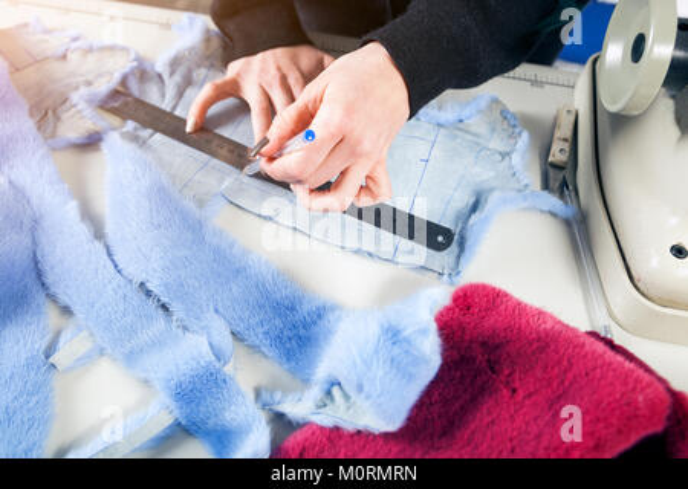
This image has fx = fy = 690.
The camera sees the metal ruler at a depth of 0.573m.
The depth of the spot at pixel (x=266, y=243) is 0.538m.
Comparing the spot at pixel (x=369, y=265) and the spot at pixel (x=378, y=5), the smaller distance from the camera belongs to the spot at pixel (x=369, y=265).
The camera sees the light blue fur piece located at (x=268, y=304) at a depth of 0.492m.
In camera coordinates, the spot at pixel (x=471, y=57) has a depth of 0.522m.
